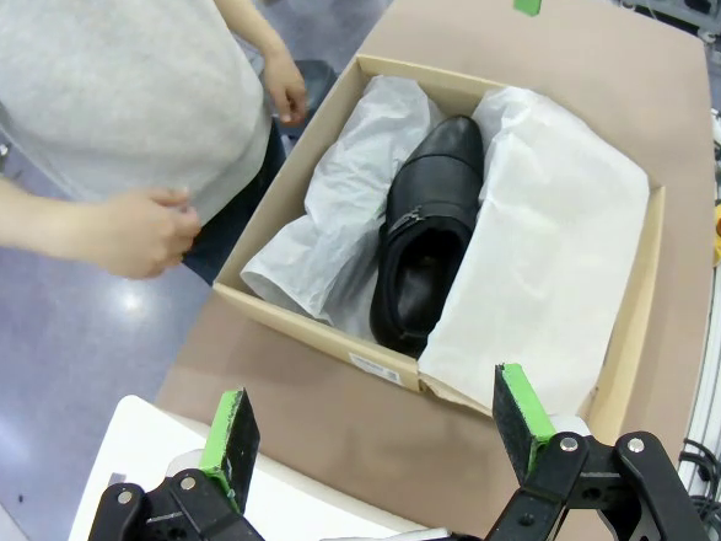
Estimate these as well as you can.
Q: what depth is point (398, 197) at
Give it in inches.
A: around 17.9 in
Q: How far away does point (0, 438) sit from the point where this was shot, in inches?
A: around 61.7 in
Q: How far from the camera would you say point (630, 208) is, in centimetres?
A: around 44.1 cm
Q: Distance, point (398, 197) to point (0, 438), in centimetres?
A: around 230.9 cm
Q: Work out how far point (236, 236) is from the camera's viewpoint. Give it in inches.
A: around 30.9 in
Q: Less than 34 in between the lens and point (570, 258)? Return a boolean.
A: true
